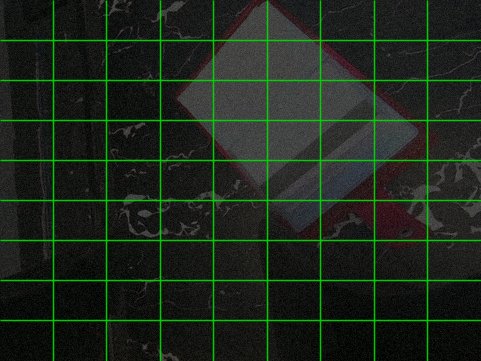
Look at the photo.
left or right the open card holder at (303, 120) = right
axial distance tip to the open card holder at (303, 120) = 3.5 inches
